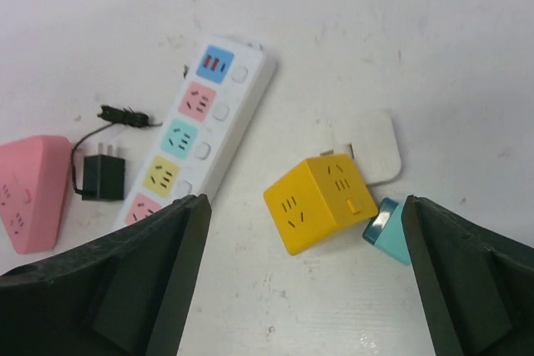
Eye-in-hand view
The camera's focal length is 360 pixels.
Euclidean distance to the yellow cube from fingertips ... 116 millimeters.
